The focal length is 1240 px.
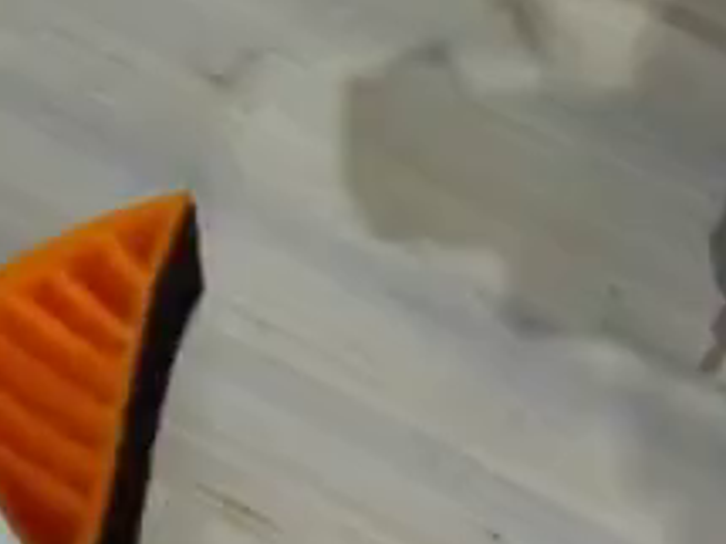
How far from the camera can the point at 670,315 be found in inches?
14.42

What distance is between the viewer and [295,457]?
405 millimetres

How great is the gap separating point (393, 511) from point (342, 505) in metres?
0.016

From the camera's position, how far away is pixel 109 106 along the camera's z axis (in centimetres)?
37.2

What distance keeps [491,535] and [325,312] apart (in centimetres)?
9.1

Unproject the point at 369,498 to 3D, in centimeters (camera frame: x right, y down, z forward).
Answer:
(0.3, 7.2, 40.5)

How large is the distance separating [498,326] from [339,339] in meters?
0.050

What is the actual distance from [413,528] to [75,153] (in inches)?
6.28

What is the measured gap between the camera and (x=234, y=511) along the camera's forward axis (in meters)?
0.416

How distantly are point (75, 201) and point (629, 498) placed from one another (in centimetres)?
19.5

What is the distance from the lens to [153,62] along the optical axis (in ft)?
1.198

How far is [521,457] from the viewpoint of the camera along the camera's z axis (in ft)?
1.284

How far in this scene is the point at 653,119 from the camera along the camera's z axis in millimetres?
346

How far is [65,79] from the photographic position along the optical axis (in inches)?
14.63

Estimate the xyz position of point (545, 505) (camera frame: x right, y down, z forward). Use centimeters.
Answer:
(5.8, 7.3, 39.6)

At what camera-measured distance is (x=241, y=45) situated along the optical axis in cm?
35.9

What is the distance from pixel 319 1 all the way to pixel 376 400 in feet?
0.413

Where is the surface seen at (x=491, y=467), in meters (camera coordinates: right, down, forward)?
(0.041, 0.061, 0.394)
